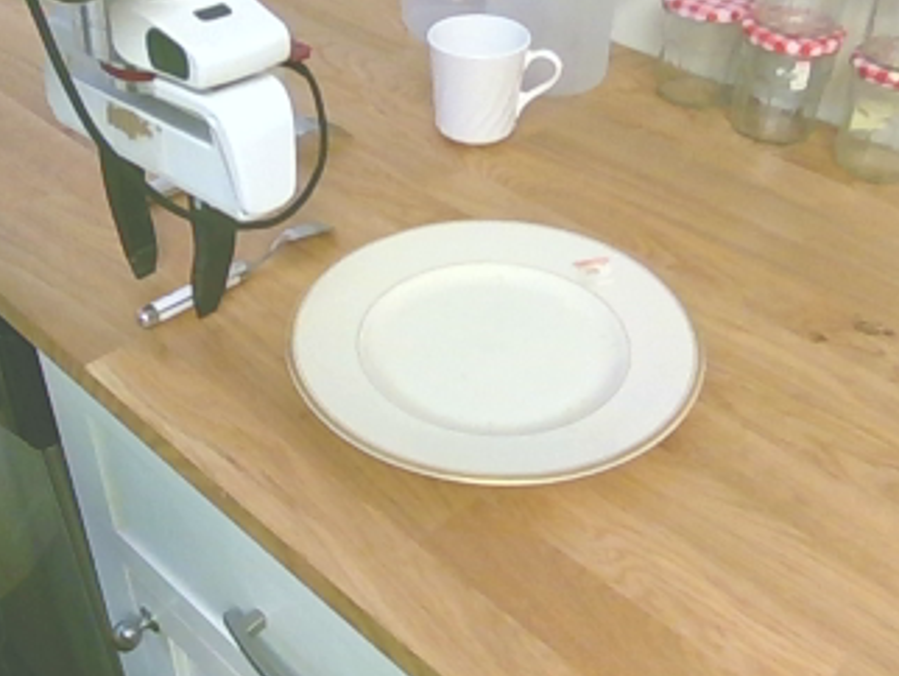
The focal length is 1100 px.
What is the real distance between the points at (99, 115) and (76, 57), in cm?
3.7
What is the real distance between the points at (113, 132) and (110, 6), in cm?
10.8
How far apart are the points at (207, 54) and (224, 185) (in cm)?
7.9
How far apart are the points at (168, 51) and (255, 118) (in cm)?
5.5
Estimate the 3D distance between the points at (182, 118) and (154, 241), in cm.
14.7
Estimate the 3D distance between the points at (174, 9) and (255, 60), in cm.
4.9
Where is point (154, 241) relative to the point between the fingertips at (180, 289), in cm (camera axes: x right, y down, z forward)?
-2.0, -3.3, 1.3
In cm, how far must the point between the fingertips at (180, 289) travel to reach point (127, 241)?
4.7
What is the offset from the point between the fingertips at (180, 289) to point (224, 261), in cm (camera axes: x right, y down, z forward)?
3.8, -1.5, -5.0
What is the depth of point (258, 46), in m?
0.58
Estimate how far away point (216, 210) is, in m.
0.64
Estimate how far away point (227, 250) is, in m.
0.68
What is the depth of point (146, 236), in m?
0.74
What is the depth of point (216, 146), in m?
0.60
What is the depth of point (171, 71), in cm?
57.5
